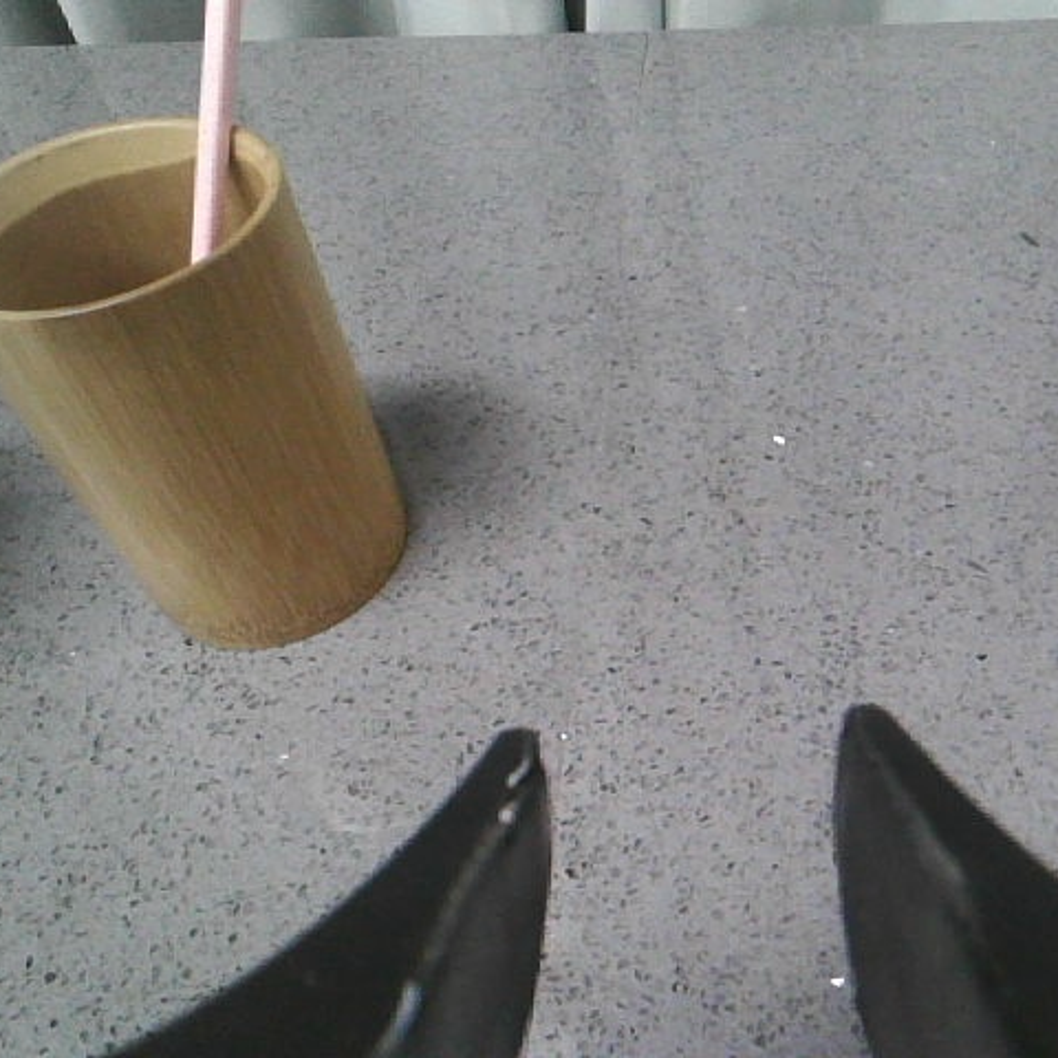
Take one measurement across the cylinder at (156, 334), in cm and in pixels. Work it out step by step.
Real size ~ 14.6 cm
Edges: (85, 133), (268, 646)
Size in the image = sqrt((268 - 85)**2 + (646 - 133)**2) = 545 px
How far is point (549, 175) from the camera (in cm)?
49.2
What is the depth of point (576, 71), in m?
0.552
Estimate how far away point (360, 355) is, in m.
0.414
